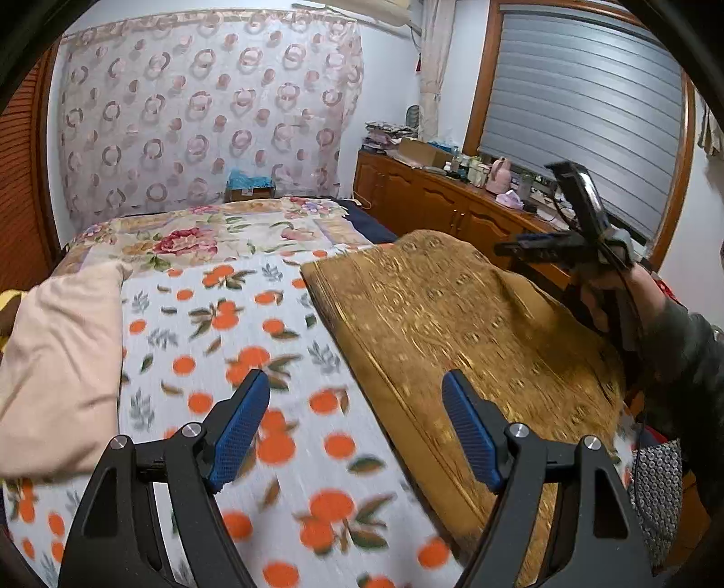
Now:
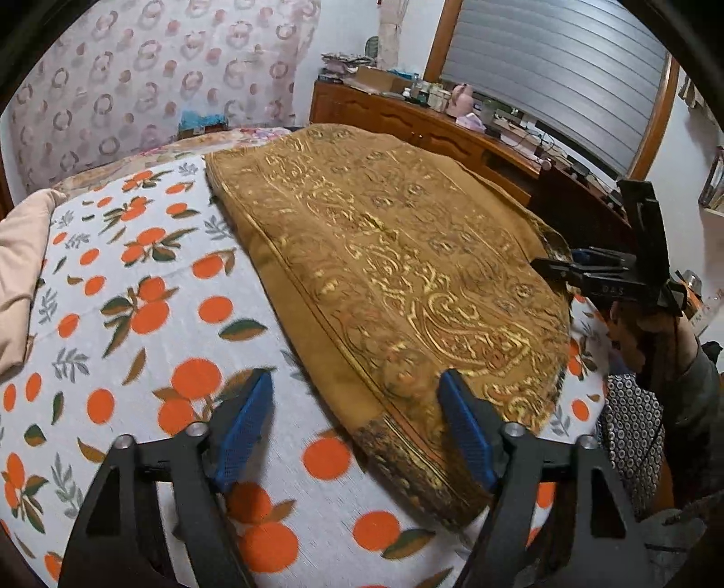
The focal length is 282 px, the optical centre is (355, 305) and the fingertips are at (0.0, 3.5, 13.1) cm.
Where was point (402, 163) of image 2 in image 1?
[487, 285]
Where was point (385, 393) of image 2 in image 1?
[482, 511]
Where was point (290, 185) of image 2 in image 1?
[395, 316]
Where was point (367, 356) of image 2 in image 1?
[472, 486]
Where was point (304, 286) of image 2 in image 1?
[426, 432]
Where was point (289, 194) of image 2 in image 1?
[396, 328]
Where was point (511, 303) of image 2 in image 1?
[564, 432]
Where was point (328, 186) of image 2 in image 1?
[427, 317]
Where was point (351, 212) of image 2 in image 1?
[449, 350]
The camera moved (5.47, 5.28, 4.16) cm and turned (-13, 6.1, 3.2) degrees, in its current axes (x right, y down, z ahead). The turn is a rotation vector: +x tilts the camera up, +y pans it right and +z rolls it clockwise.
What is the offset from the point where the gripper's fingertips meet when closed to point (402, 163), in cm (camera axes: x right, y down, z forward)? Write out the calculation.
Same point in image 1: (487, 285)
Lens distortion: too large to triangulate
Depth ~ 27.2 cm
Right of the camera ~ 5.1 cm
Down from the camera ~ -15.3 cm
From the fingertips = (right, down, depth) - fingertips = (5.1, -15.3, 27.2) - (0.0, 3.5, 13.1) = (5.1, -18.8, 14.1) cm
Is that point where the fingertips would close? no
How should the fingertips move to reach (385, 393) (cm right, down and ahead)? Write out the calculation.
Same point in image 1: (482, 511)
Lens distortion: too large to triangulate
Depth ~ 11.2 cm
Right of the camera ~ 1.2 cm
Down from the camera ~ 3.7 cm
From the fingertips = (right, down, depth) - fingertips = (1.2, 3.7, 11.2) - (0.0, 3.5, 13.1) = (1.2, 0.2, -1.9) cm
Is that point where the fingertips would close? yes
